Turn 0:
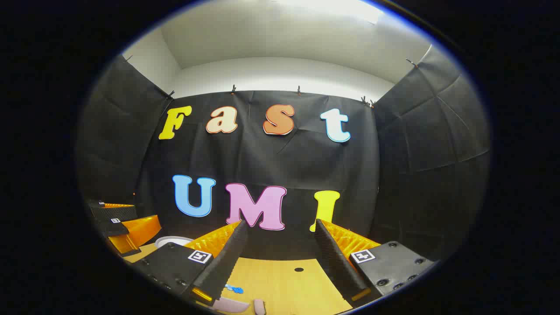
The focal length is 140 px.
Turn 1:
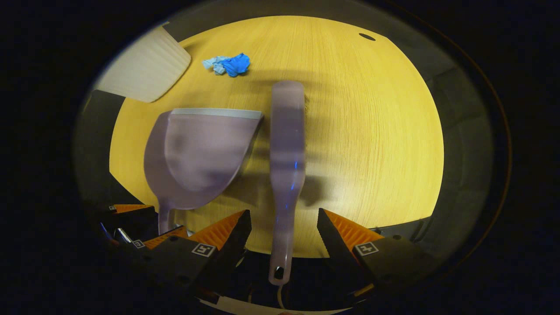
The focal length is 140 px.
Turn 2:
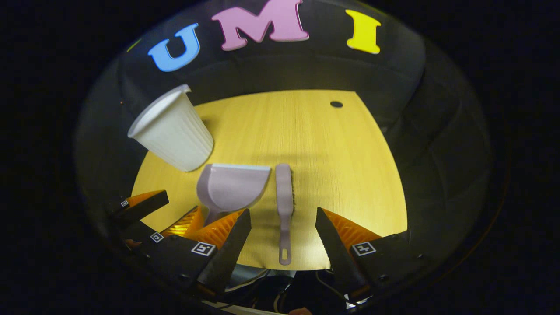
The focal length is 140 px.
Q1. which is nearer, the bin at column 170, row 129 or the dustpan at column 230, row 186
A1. The bin

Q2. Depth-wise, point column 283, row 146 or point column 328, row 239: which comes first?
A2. Point column 328, row 239

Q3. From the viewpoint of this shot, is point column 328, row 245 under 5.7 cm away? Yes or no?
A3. No

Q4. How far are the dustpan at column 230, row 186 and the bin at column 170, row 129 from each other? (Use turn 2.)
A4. ~23.2 cm

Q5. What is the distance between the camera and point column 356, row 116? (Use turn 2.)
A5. ~45.0 cm

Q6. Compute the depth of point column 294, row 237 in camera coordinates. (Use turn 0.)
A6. ~76.6 cm

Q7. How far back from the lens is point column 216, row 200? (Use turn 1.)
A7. ~19.5 cm

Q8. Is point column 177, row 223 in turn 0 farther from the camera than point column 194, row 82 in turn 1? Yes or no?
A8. Yes

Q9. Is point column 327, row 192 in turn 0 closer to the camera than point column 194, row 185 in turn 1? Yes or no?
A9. No

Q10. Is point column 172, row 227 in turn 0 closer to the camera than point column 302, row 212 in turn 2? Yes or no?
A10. No

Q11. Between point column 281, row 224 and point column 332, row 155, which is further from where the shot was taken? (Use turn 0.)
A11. Point column 332, row 155

